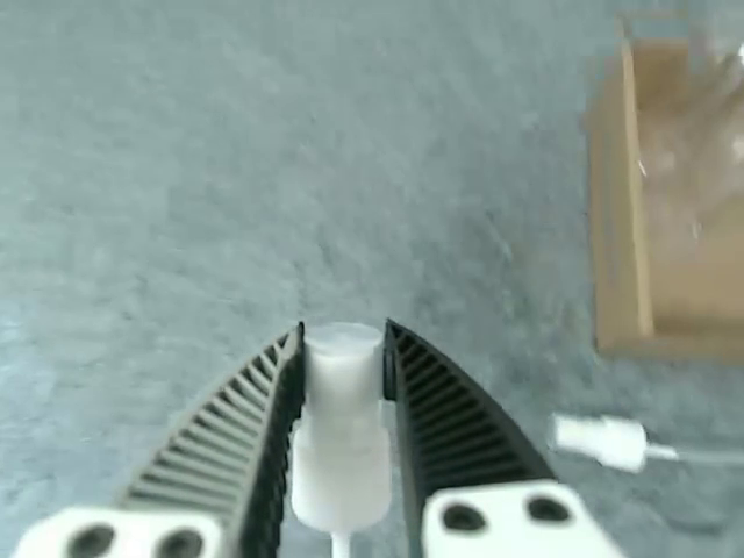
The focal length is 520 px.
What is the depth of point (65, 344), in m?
0.319
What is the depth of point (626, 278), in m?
0.276
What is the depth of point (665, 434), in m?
0.285
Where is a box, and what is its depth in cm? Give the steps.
Pixel: (634, 198)
Edge pixels: (664, 38), (664, 358)
Size in pixels = 358 - 38 = 320 px
Actual size ≈ 18.5 cm
Distance = focal length * actual size / size in pixels = 520 * 18.5 / 320 = 30.1 cm
